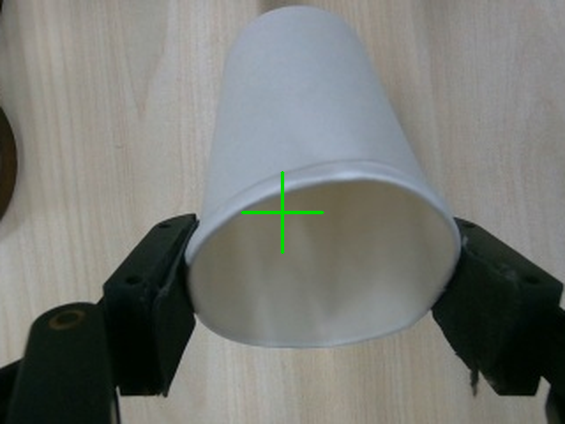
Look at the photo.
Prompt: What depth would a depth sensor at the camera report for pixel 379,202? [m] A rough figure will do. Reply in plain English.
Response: 0.07 meters, roughly.

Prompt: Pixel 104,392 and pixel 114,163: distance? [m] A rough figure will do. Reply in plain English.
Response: Close to 0.18 meters.

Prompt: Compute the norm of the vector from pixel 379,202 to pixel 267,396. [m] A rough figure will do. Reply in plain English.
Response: About 0.16 meters, straight-line.

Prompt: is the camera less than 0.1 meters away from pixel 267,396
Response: no

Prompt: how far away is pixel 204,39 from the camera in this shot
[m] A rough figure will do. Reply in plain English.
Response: 0.20 meters, roughly.

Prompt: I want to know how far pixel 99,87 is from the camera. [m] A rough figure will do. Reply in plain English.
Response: It's about 0.21 meters away.

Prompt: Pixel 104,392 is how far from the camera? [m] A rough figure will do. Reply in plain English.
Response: It's about 0.05 meters away.

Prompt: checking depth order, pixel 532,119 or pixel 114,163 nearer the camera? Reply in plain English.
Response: Pixel 532,119 sits closer.

